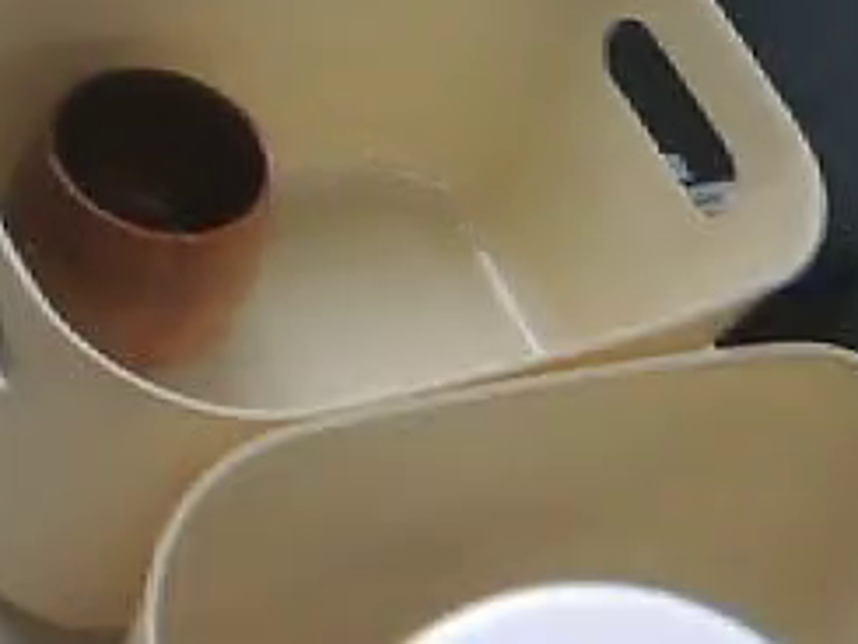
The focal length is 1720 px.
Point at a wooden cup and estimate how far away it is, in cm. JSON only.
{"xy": [99, 232], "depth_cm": 48.4}
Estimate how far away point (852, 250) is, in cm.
102.9
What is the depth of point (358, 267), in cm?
59.9
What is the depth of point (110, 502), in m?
0.43
